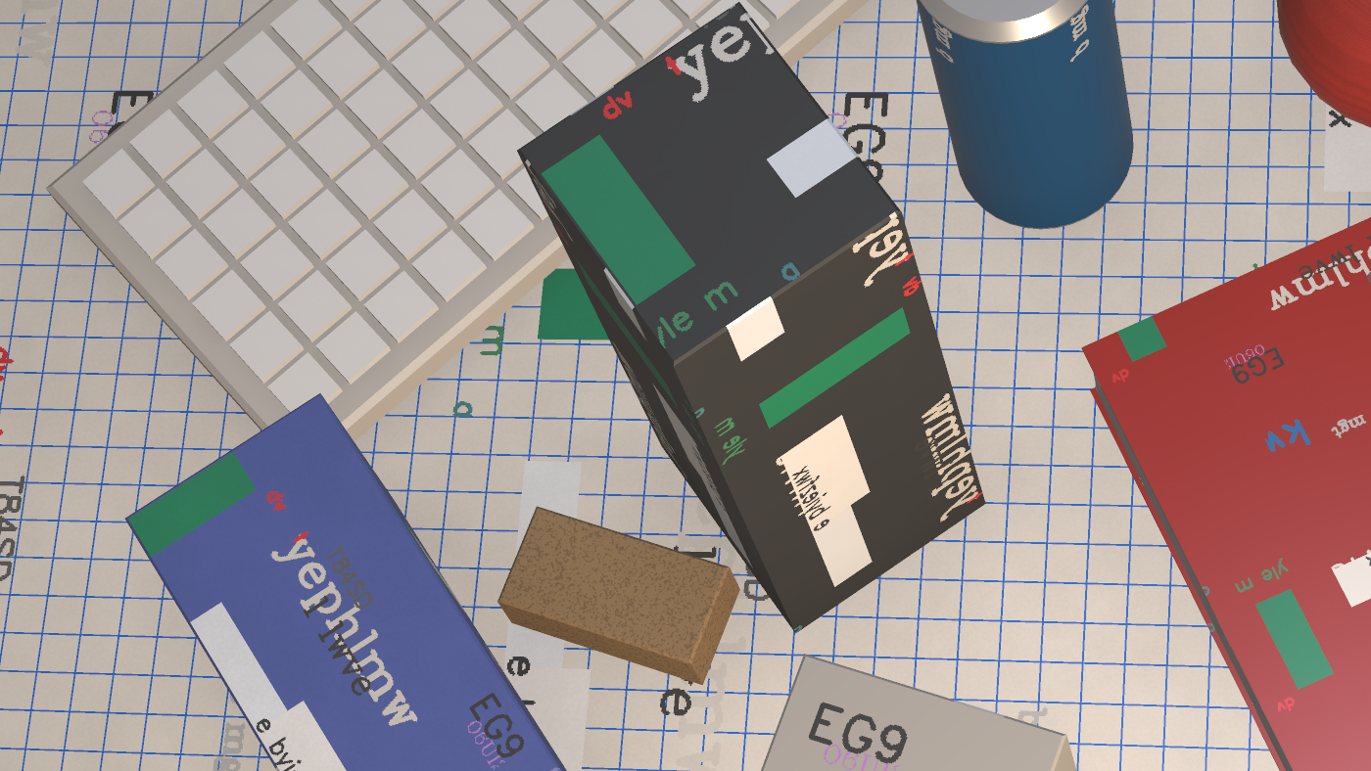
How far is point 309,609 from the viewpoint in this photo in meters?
1.096

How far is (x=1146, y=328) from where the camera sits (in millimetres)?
1144

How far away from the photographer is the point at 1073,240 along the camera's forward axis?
1.195m

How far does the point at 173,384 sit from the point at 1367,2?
1.237 feet

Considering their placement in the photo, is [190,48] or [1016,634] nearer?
[1016,634]

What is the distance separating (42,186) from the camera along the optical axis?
49.61 inches

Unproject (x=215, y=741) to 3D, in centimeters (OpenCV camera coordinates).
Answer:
(-13.8, 10.5, 118.2)

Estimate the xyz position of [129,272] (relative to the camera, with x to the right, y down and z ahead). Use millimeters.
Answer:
(-170, -35, 1228)

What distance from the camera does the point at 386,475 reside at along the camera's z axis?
1204mm

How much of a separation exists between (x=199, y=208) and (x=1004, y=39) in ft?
0.923

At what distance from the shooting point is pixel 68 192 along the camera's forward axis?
48.89 inches

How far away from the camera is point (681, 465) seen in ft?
3.822

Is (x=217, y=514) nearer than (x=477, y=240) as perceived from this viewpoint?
Yes

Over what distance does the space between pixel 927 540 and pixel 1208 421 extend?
3.60 inches

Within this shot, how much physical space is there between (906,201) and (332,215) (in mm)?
174

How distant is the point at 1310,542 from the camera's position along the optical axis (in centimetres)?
111.3

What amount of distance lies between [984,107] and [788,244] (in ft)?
0.529

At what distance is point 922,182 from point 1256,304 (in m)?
0.120

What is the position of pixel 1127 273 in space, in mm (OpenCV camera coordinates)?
(131, -33, 1188)

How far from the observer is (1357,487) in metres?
1.117
